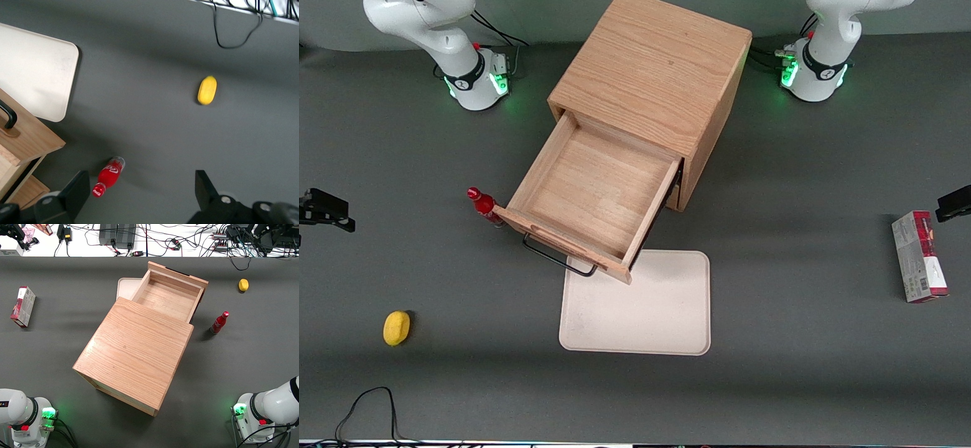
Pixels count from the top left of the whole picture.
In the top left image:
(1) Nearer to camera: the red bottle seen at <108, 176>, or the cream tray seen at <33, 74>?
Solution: The red bottle sits closer.
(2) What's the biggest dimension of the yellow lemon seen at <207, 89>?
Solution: 9.1 centimetres, roughly.
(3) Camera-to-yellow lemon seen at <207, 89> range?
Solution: I'd estimate 53.9 centimetres.
